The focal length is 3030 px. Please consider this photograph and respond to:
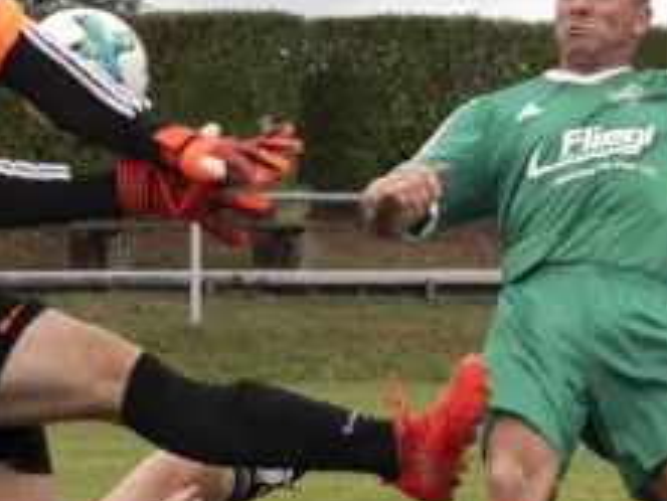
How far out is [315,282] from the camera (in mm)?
27284

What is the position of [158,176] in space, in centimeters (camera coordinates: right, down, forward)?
(-38, -16, 648)

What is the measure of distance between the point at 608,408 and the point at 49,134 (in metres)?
23.4

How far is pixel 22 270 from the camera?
27.8 meters

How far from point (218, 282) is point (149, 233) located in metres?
2.08

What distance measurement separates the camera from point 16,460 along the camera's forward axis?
6974 mm

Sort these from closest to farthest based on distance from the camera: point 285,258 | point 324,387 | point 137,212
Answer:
point 137,212 → point 324,387 → point 285,258

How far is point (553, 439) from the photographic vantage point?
7.12 metres

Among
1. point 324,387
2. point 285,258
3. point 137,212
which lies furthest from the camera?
point 285,258

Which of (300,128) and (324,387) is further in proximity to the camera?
(300,128)

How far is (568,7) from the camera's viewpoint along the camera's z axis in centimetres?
759

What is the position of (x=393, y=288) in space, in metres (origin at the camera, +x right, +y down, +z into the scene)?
(0.56, 0.35, 27.89)

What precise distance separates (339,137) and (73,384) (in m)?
26.2

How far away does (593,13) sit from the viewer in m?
7.55

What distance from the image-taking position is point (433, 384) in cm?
2458

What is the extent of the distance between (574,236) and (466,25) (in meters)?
26.7

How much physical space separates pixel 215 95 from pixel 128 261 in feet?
16.3

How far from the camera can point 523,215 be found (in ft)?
24.4

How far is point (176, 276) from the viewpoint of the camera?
26.3 metres

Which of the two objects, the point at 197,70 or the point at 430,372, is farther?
the point at 197,70

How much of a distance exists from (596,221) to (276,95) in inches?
1013

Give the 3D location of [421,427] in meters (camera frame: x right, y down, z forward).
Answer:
(0.19, 0.38, 6.59)

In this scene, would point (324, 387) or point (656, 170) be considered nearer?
point (656, 170)
